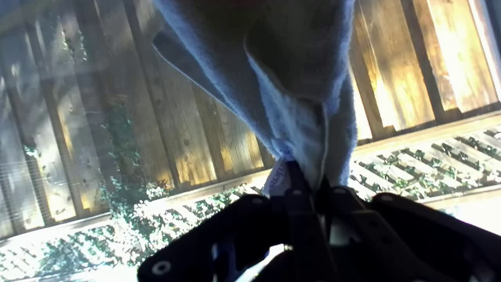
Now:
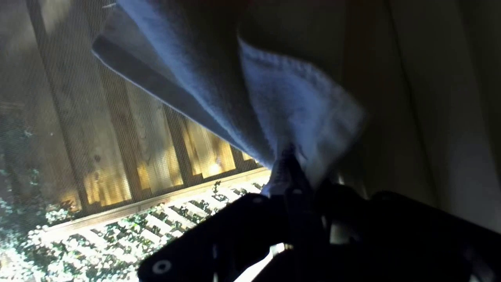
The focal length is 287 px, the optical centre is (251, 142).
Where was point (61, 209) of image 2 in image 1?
[158, 187]
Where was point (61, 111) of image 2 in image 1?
[155, 100]
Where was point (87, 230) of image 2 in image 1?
[179, 206]
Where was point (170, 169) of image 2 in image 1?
[251, 152]
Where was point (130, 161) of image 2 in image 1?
[214, 145]
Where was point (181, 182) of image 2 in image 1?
[261, 164]
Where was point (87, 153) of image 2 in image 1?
[177, 138]
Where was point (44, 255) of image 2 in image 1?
[147, 226]
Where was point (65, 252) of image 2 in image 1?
[163, 224]
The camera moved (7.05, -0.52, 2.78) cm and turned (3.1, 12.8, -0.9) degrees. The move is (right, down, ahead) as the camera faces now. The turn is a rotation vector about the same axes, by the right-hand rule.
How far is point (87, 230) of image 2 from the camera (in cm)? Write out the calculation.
Match in image 1: (179, 206)
Lens distortion: small
With the camera's turn undone = (179, 206) rotated by (-3.1, -12.8, 0.9) degrees = (103, 227)
Shift in x = 103 - 87 = 16 px
Pixels from centre = 103 - 251 = -148 px
Depth = (focal length * move right - pixels from centre * move ahead) / shift = (287 * 7.05 - (-148) * 2.78) / 16 = (2023.35 - (-411.44)) / 16 = 2434.79 / 16 = 152.2 cm
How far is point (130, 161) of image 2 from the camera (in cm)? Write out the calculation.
Match in image 1: (214, 145)
Lens distortion: small
With the camera's turn undone = (214, 145) rotated by (-3.1, -12.8, 0.9) degrees = (145, 160)
Shift in x = 145 - 130 = 15 px
Pixels from centre = 145 - 251 = -106 px
Depth = (focal length * move right - pixels from centre * move ahead) / shift = (287 * 7.05 - (-106) * 2.78) / 15 = (2023.35 - (-294.68)) / 15 = 2318.03 / 15 = 154.5 cm
